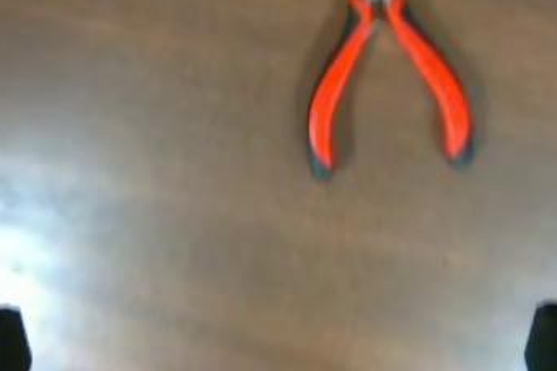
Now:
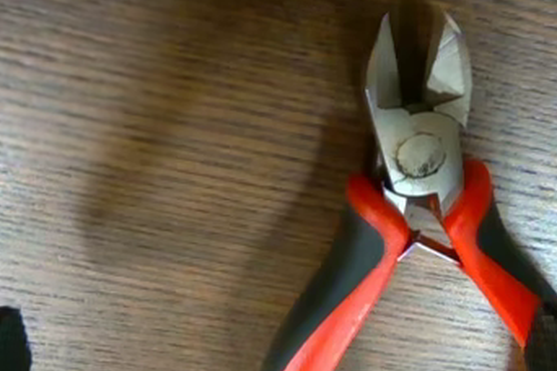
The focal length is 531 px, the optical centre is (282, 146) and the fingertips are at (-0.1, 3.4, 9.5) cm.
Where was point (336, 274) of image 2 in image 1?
[346, 33]
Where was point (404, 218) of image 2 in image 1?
[373, 6]
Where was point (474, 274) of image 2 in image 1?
[399, 30]
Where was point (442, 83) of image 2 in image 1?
out of view
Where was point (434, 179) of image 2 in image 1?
out of view
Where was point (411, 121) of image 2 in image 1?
out of view
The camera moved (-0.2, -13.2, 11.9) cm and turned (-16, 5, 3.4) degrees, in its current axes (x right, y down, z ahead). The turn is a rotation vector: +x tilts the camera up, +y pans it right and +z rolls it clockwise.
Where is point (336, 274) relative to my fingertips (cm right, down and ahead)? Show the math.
Match in image 1: (346, 33)
Lens distortion: small
With the camera's turn undone = (346, 33) rotated by (16, -5, -3.4) degrees = (291, -138)
Shift in y = -138 - 274 = -412 px
Pixels from centre = -138 - 146 = -284 px
Depth = (focal length * move down - pixels from centre * move ahead) / shift = (531 * (-13.2) - (-284) * 11.9) / (-412) = (-7009.2 - (-3379.6)) / (-412) = -3629.6 / (-412) = 8.8 cm
Right of the camera = (x - centre x) * depth / focal length = (336 - 282) * 8.8 / 531 = 0.9 cm
Down from the camera = (y - centre y) * depth / focal length = (274 - 146) * 8.8 / 531 = 2.1 cm
Offset = (right, down, depth) - fingertips = (0.9, 2.1, 8.8) - (-0.1, 3.4, 9.5) = (1.0, -1.3, -0.7) cm
Between the fingers? maybe
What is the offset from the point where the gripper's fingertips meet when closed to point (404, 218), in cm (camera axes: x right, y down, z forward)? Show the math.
Match in image 1: (373, 6)
Lens distortion: small
With the camera's turn undone = (373, 6) rotated by (16, -5, -3.4) degrees = (320, -172)
Shift in y = -172 - 218 = -390 px
Pixels from centre = -172 - 146 = -318 px
Depth = (focal length * move down - pixels from centre * move ahead) / shift = (531 * (-13.2) - (-318) * 11.9) / (-390) = (-7009.2 - (-3784.2)) / (-390) = -3225 / (-390) = 8.3 cm
Right of the camera = (x - centre x) * depth / focal length = (404 - 282) * 8.3 / 531 = 1.9 cm
Down from the camera = (y - centre y) * depth / focal length = (218 - 146) * 8.3 / 531 = 1.1 cm
Offset = (right, down, depth) - fingertips = (1.9, 1.1, 8.3) - (-0.1, 3.4, 9.5) = (2.0, -2.3, -1.2) cm
Between the fingers? no
